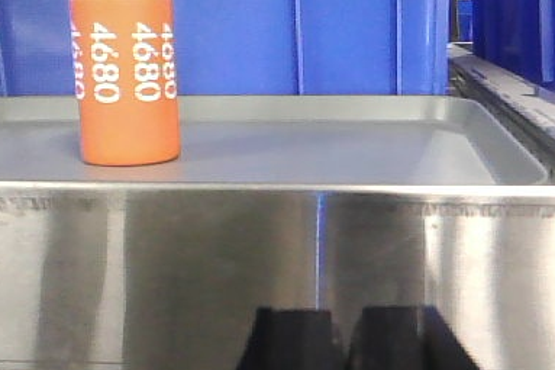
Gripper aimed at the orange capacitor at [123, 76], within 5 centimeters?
No.
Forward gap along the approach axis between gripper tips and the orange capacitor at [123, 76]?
219 millimeters.
